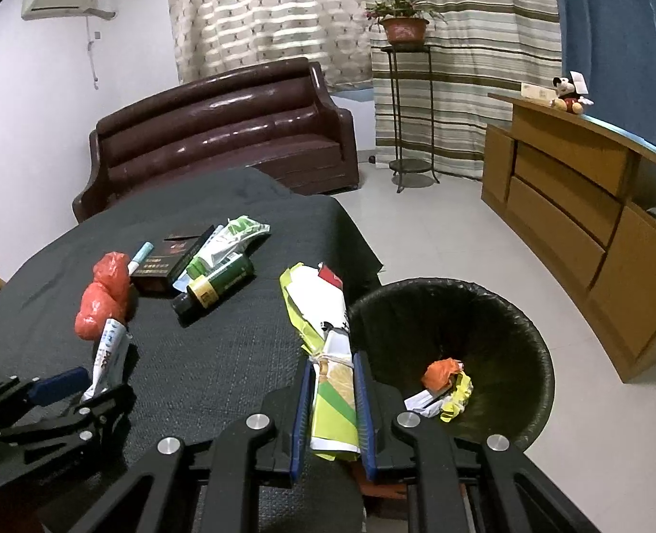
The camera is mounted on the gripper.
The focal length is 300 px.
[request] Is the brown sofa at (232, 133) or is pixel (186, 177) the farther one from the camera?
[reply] the brown sofa at (232, 133)
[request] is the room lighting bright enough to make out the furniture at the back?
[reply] yes, bright and fairly even
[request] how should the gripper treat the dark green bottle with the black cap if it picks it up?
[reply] grip the body, not the cap
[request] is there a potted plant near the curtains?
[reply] Yes, there's one on a tall black stand.
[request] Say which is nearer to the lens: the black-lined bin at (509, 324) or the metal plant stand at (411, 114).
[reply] the black-lined bin
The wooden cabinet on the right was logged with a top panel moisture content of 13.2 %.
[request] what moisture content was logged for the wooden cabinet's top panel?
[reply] It was logged at 13.2 %.
